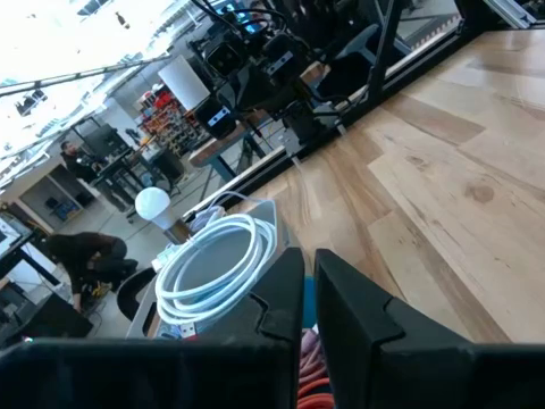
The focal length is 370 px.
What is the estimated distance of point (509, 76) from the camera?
0.500 m

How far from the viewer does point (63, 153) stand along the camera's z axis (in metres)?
5.107

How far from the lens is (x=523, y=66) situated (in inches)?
19.59

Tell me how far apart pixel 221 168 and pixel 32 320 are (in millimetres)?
2742

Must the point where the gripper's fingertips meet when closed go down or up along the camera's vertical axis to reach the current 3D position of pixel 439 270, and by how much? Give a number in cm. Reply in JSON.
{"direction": "down", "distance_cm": 3.8}

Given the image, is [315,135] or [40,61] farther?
[40,61]

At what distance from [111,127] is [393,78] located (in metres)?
5.380

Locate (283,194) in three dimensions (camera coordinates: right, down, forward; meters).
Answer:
(0.021, -0.018, 0.687)

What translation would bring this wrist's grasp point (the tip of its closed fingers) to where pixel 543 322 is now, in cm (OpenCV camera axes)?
(16.2, 5.5, 12.1)

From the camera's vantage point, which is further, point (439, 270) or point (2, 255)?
point (2, 255)

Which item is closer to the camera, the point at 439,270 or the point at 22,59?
the point at 439,270

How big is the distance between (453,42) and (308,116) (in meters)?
0.311

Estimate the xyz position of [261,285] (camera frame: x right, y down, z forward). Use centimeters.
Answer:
(-0.2, 1.8, 8.0)

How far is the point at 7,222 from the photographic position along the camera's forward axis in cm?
441.8

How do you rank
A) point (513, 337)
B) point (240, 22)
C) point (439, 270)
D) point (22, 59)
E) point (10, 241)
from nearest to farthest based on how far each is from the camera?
point (513, 337) → point (439, 270) → point (240, 22) → point (10, 241) → point (22, 59)

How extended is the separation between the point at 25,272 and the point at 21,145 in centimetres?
189.3

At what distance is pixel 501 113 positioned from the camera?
0.445 meters

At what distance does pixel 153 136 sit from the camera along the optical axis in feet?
18.085

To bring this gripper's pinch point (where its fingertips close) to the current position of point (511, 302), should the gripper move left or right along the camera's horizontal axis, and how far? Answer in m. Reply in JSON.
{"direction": "right", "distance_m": 0.157}

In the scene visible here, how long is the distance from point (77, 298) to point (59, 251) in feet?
1.870

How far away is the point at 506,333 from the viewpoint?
23.9cm

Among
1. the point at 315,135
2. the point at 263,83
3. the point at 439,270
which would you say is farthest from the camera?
the point at 315,135

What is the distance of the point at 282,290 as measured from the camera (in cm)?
7.7

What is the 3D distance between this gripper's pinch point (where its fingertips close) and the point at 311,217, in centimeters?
43.8

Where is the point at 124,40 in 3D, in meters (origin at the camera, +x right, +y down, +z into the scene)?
(-2.076, -2.303, 5.176)

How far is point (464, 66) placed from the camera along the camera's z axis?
2.036 feet

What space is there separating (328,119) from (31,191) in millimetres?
5508
